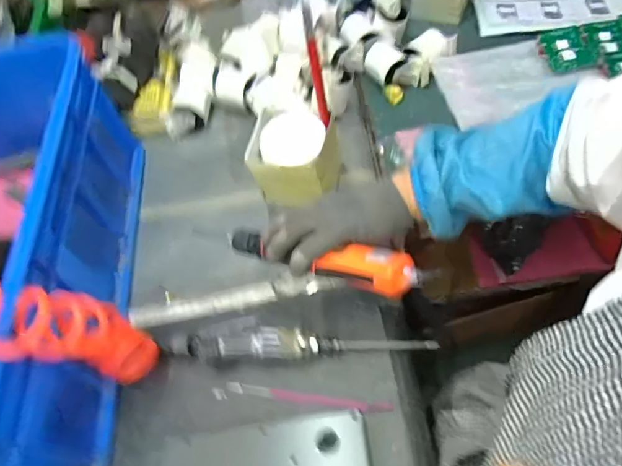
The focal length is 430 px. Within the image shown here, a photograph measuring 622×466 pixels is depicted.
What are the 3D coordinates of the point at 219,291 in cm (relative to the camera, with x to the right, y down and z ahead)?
(-12.9, 8.7, 62.7)

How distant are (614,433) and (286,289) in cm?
45.8

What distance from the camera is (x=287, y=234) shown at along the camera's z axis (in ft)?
1.531

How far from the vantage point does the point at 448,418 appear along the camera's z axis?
42.9 cm

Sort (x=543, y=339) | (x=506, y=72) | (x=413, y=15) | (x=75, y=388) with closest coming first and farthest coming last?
(x=543, y=339), (x=75, y=388), (x=506, y=72), (x=413, y=15)

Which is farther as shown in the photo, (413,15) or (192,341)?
(413,15)

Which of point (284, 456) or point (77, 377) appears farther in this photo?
point (77, 377)

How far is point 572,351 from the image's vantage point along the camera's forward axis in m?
0.219

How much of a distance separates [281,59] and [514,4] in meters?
0.521

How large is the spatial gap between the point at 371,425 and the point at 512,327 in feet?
2.479

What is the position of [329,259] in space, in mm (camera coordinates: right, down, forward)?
(21, 29, 449)

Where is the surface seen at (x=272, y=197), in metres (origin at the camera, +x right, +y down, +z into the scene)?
(-0.053, -0.050, 0.653)

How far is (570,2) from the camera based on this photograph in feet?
2.947

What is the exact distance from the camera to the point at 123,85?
808 mm

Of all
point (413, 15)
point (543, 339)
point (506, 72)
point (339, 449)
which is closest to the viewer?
point (543, 339)

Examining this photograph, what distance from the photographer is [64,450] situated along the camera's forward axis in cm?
48.2

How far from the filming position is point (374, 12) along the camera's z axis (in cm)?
86.1

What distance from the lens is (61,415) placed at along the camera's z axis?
50.1 centimetres

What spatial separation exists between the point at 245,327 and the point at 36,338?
21.4 cm

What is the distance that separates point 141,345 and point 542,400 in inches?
17.43

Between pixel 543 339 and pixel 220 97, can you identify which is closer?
pixel 543 339

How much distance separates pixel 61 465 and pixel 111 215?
345 millimetres

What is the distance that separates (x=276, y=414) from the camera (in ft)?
1.646
